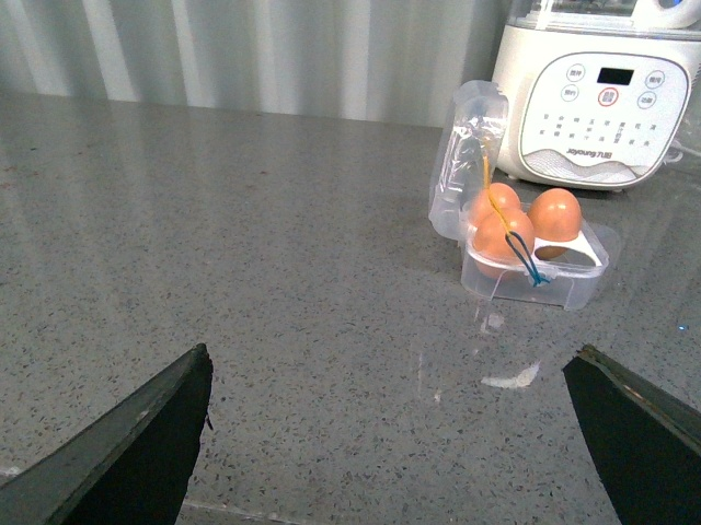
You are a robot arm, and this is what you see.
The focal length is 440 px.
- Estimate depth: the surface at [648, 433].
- The surface at [648, 433] sits about 7.7 cm away.
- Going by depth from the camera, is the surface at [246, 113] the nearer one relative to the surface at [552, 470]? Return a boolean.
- False
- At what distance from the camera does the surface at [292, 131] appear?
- Depth: 69.8 cm.
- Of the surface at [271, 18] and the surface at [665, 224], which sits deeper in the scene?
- The surface at [271, 18], it's more distant.
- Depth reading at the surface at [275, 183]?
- It's roughly 51.0 cm from the lens.
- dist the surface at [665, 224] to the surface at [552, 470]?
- ~37.9 cm
